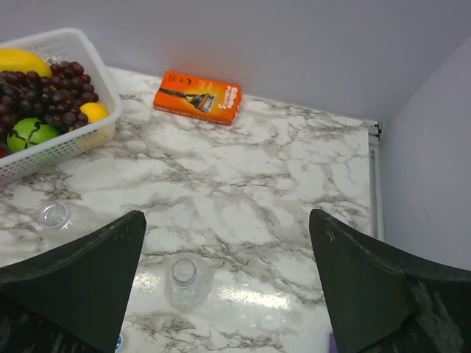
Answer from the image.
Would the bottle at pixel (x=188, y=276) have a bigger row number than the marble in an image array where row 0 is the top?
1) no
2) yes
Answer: 2)
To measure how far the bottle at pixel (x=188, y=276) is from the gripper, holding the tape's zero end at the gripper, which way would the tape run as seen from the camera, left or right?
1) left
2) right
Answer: 1)
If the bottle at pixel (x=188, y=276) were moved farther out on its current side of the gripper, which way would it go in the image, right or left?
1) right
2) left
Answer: 2)
